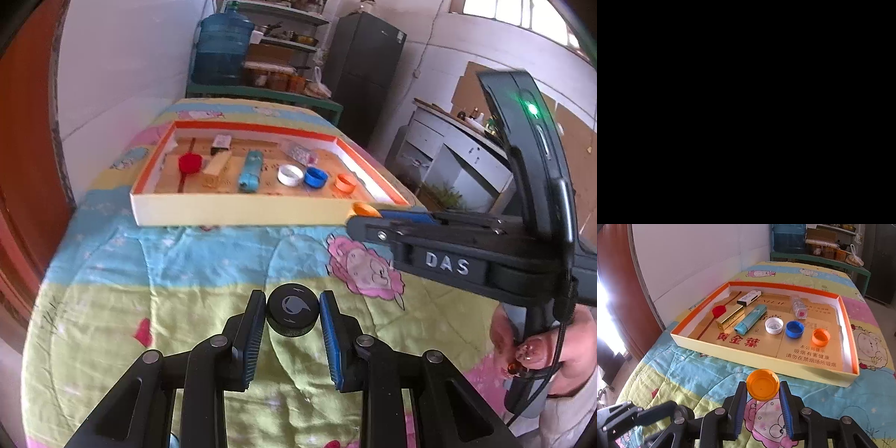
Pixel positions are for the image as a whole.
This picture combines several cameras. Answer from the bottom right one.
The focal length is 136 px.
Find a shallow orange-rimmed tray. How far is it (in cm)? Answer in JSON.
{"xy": [765, 359], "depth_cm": 16.2}
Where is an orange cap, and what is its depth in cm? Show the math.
Position in the image: (763, 385)
Opposite edges: (760, 368), (765, 401)
Span in pixels = sqrt((765 - 760)^2 + (401 - 368)^2) = 33 px
Physical span ≈ 3.0 cm
Distance = focal length * physical span / span in pixels = 136 * 3.0 / 33 = 12.4 cm
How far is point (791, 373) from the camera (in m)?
0.169
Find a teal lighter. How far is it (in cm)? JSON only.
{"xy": [751, 319], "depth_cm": 23.8}
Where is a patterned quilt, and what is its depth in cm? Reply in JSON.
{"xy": [694, 379], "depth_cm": 17.7}
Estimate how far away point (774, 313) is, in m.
0.263
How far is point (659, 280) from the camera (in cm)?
20.7
